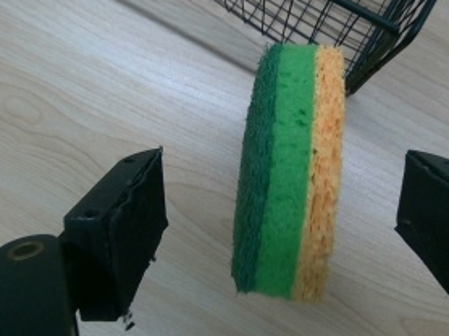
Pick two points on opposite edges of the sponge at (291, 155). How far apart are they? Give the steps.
Physical span ≈ 7.6 cm
Edge pixels: (276, 297), (304, 45)
Apparent span = √((304 − 276)² + (297 − 45)²) = 254 px
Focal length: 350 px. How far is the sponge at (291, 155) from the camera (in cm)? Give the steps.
Depth = focal length × physical span ÷ apparent span = 350 × 7.6 ÷ 254 = 10.5 cm
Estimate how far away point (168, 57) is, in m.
0.21
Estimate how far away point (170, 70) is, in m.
0.20
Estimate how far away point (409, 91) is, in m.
0.20
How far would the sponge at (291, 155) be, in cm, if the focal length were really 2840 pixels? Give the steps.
Depth = focal length × physical span ÷ apparent span = 2840 × 7.6 ÷ 254 = 85.0 cm
